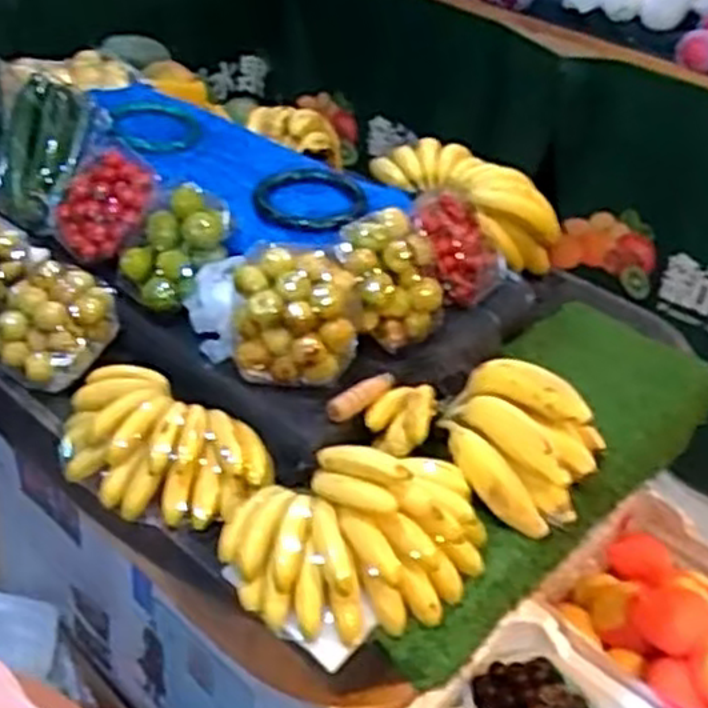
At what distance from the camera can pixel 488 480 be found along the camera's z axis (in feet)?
3.203

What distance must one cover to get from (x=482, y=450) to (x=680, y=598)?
595 millimetres

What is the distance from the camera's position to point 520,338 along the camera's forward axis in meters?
1.271

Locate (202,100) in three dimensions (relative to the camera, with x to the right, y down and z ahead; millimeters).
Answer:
(-264, -440, 1567)

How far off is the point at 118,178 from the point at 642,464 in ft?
2.465

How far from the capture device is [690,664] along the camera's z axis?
1366 millimetres

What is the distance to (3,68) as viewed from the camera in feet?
4.429

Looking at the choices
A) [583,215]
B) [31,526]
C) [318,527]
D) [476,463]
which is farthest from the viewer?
[583,215]

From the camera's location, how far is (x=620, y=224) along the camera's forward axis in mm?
2391

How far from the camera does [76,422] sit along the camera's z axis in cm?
103.2

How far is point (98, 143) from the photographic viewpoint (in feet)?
4.131

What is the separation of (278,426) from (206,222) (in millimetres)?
271

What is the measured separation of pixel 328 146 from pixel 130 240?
48.8cm

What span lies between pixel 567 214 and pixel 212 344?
1614 mm

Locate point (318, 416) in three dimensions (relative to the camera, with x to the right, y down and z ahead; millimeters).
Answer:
(-40, 69, 1014)

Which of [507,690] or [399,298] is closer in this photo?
[399,298]

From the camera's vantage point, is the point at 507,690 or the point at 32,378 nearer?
the point at 32,378

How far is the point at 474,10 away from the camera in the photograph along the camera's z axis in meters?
2.441

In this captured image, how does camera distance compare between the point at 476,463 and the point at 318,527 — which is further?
the point at 476,463

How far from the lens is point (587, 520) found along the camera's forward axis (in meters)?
1.056

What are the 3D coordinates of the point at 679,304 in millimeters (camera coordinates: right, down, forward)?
(797, -123, 2321)

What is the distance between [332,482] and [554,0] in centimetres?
186.6

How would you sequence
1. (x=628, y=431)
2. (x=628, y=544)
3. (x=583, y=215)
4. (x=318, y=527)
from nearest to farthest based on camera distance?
(x=318, y=527) → (x=628, y=431) → (x=628, y=544) → (x=583, y=215)
